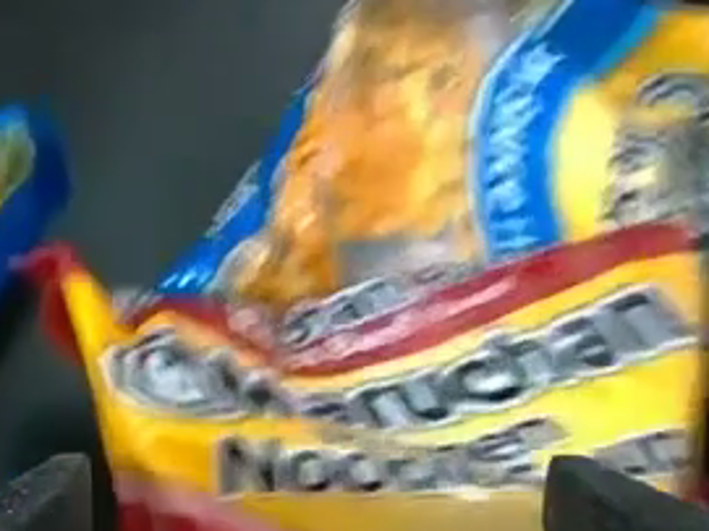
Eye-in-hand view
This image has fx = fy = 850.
Let me check the distance from pixel column 61, row 71 to pixel column 262, row 419. Use millimetres. Reply in plain English. Answer: 125 mm or so.
Determine whether pixel column 11, row 511 is located at a distance greater than 100 mm from the camera. Answer: no
Pixel column 61, row 71 is it farther from camera than pixel column 650, row 385? Answer: yes
How much is the distance from pixel column 11, row 511 to pixel column 375, row 53? Use millimetres. Reply in plain English. Answer: roughly 132 mm
From the camera, how far is pixel column 605, row 289? Use millimetres. Reply in plain English. Answer: Estimated at 151 mm.
What's the depth of pixel column 262, row 419 in this frame? Use millimetres. Reply in plain English. Answer: It's about 118 mm away.
